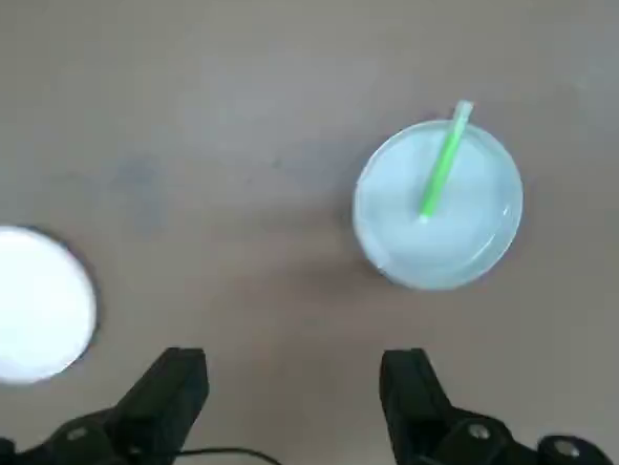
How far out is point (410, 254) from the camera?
458mm

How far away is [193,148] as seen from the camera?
17.73 inches

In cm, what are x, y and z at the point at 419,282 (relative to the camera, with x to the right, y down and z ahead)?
(12.5, 5.7, 45.8)

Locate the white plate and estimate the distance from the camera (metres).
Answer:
(30, 304), 0.479 metres

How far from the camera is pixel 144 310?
0.484m

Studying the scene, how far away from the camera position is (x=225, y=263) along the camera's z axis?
47.2 centimetres

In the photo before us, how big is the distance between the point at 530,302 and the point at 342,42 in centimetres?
36.8

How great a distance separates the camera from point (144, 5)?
0.426 m

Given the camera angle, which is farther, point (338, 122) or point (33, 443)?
point (33, 443)

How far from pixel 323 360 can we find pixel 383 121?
0.288 m

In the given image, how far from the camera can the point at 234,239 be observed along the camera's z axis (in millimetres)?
467

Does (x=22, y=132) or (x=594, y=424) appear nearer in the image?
(x=22, y=132)

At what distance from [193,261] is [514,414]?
1.429 ft

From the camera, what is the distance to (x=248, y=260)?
18.54 inches

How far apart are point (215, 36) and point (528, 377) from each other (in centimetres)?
53.7

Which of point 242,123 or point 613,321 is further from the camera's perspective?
point 613,321

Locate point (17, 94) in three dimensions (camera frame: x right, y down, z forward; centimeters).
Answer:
(-31.6, -14.9, 44.5)

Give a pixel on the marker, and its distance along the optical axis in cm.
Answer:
(443, 163), 43.3 cm

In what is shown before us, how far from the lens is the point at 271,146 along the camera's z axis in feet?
1.471
